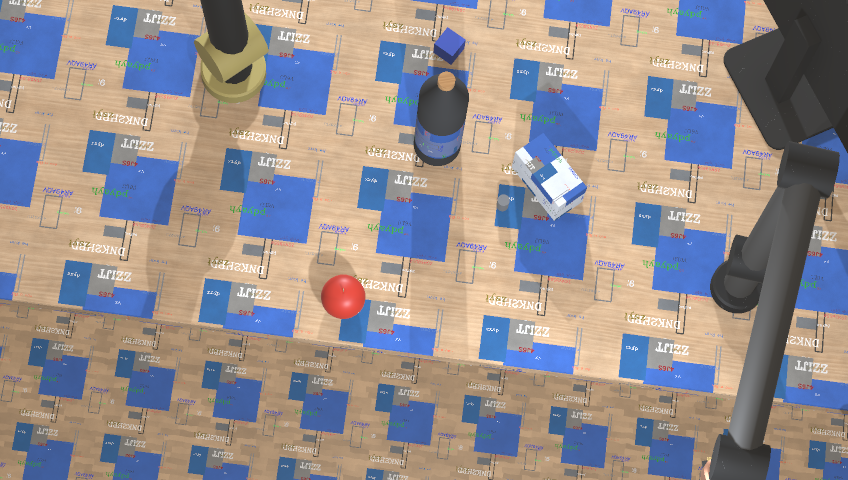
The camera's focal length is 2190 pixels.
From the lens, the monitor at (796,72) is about 3.97m away.
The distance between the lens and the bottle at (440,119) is 3.83m.
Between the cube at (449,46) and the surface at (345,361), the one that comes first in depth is the cube at (449,46).
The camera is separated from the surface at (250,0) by 4.14m.
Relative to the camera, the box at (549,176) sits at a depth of 3.97m.
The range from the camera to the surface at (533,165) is 3.97m.
